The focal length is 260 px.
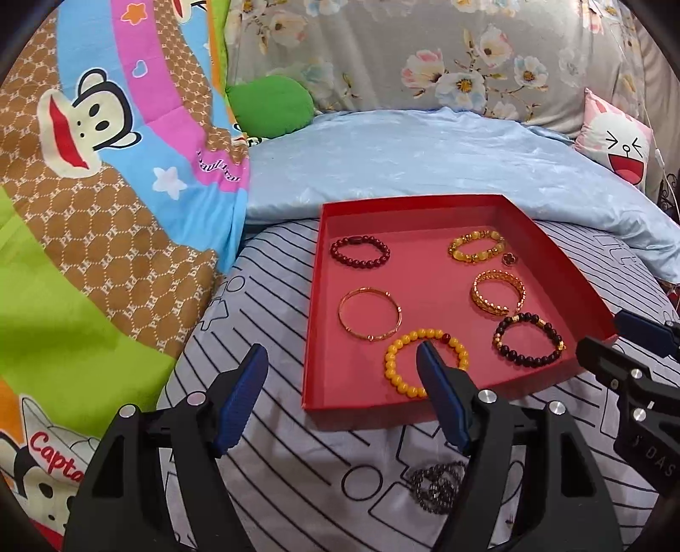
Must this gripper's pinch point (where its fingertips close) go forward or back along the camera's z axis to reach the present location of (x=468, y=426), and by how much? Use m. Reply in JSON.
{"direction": "back", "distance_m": 0.068}

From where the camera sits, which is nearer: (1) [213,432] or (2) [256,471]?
(1) [213,432]

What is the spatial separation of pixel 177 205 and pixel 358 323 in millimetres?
297

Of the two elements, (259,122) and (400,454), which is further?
(259,122)

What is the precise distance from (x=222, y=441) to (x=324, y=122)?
974mm

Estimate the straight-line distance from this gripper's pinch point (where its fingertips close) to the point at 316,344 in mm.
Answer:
49

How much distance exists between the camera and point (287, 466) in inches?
5.33

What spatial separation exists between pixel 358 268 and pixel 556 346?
0.707 ft

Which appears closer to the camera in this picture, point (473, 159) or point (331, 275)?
point (331, 275)

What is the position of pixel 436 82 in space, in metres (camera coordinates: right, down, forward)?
(0.378, -0.760, 0.768)

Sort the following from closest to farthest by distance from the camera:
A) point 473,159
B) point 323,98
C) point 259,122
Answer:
1. point 473,159
2. point 259,122
3. point 323,98

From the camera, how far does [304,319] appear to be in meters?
0.233

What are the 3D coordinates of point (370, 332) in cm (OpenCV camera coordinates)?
(2.6, 4.7, 21.3)

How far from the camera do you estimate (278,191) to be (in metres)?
0.375

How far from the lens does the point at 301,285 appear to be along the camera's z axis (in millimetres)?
269

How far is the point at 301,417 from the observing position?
163mm

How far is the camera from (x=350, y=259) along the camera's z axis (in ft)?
0.924

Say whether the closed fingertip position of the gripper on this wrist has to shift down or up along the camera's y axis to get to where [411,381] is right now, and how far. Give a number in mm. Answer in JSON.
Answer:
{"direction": "down", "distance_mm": 41}

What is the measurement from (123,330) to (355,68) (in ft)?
3.487

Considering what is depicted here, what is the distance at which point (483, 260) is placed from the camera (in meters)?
0.263

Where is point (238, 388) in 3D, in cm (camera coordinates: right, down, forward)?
(-3.6, 3.9, 8.1)

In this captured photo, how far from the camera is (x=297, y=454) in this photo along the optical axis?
0.467 ft

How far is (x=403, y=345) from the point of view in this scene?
0.649 feet

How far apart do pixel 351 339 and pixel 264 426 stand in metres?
0.098

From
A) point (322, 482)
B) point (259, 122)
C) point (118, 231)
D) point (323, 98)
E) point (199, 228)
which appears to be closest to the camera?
point (322, 482)

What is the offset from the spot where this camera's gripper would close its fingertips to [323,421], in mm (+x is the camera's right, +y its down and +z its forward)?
(-9, 49, 4)

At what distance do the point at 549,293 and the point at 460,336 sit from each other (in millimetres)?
120
